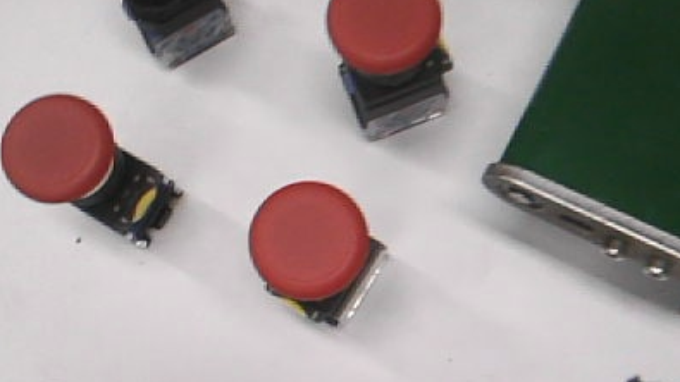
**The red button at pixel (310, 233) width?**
3.7 centimetres

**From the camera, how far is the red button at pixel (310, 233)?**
26.3 centimetres

